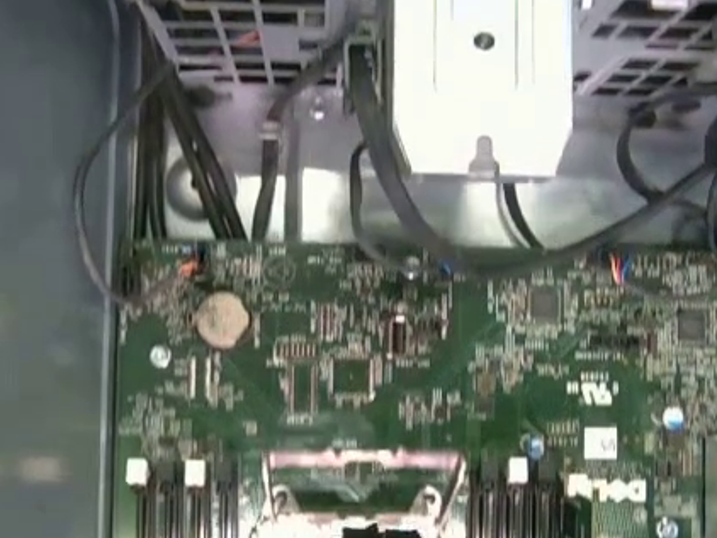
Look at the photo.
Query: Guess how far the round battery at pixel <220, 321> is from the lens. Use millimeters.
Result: 251
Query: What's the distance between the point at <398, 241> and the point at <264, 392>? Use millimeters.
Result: 79
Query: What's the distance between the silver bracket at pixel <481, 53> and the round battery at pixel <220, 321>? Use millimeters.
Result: 133
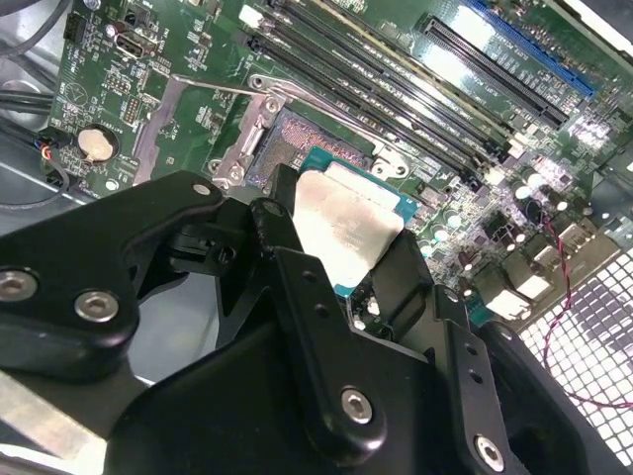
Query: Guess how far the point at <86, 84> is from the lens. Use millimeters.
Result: 215
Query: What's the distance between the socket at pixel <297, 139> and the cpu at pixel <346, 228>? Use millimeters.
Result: 97
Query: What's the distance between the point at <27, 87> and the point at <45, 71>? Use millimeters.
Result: 18
